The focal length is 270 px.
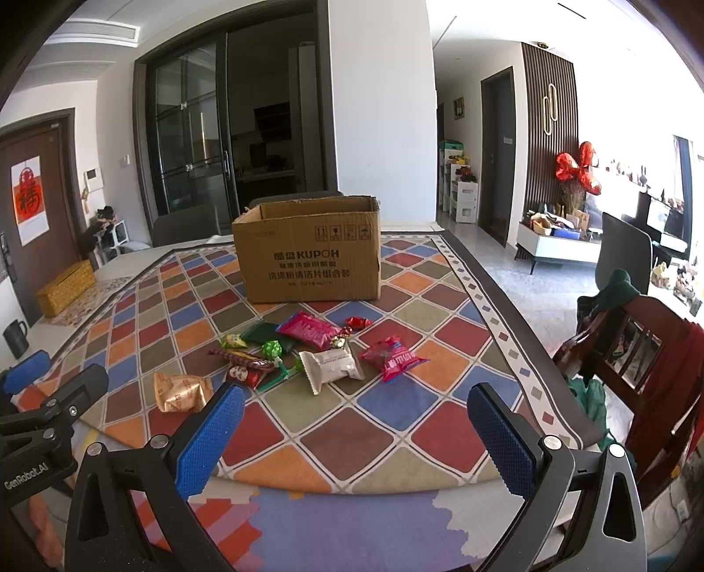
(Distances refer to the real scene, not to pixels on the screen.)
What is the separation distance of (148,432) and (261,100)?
3.98 metres

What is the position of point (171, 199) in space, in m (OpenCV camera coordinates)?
(-1.441, -0.813, 1.659)

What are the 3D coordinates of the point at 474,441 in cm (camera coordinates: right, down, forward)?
(11.2, 13.1, 21.6)

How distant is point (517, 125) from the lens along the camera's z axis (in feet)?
6.20

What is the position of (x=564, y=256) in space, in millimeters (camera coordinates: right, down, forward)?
(1946, -434, 1959)

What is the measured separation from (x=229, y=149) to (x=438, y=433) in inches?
75.78

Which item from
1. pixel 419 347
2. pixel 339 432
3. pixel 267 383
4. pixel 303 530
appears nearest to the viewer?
pixel 303 530

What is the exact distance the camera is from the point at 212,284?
0.55 meters

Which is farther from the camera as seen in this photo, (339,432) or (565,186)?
(565,186)

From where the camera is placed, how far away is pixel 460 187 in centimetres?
325.3

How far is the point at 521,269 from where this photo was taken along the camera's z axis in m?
2.22

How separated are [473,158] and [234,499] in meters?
4.12

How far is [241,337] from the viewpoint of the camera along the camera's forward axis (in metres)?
0.37

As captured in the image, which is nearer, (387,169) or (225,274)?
(225,274)

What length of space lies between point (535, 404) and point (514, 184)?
110.41 inches

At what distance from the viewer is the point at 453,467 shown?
0.20 m

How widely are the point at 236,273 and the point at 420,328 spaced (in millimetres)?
437

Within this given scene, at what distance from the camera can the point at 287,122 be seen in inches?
117.70

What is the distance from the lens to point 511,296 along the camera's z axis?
1.82m

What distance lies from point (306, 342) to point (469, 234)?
3.23 meters

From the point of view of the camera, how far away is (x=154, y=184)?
5.048 ft

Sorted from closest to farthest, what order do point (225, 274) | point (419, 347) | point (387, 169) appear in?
point (419, 347), point (225, 274), point (387, 169)
